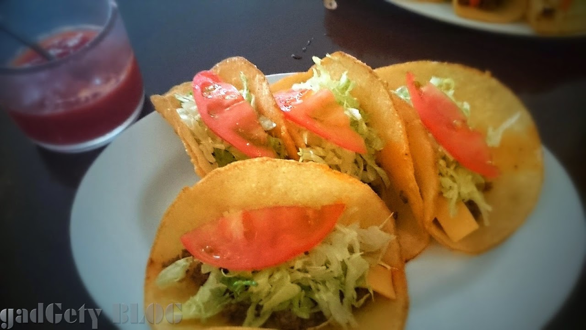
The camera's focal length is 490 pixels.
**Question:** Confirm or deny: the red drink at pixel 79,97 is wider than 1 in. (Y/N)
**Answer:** Y

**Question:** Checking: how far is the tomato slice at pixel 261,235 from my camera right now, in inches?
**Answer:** 10 in

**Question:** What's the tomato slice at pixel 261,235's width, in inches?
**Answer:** 1 in

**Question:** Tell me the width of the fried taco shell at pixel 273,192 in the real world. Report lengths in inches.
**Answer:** 5 in

